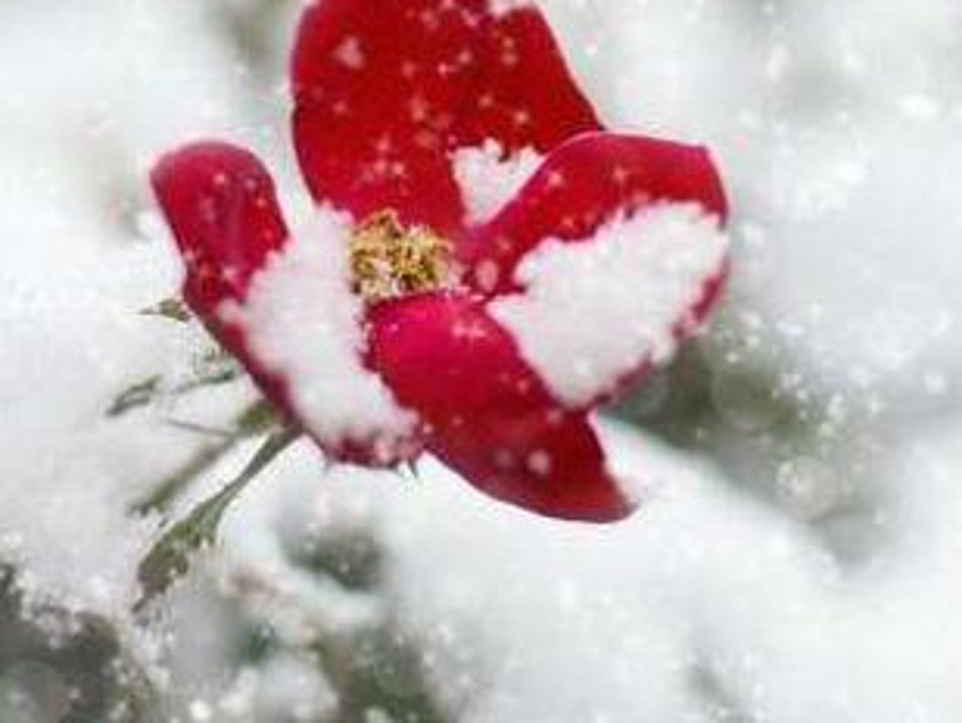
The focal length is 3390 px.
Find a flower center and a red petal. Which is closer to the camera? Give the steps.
Flower center: at (396, 260), depth ~ 36.9 cm
Red petal: at (235, 257), depth ~ 33.0 cm
Compare the depths: 33.0 < 36.9
Closer: red petal
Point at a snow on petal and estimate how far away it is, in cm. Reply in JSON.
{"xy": [319, 338], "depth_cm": 33.3}
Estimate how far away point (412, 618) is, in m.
0.45
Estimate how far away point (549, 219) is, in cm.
35.3
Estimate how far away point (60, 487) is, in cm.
38.6
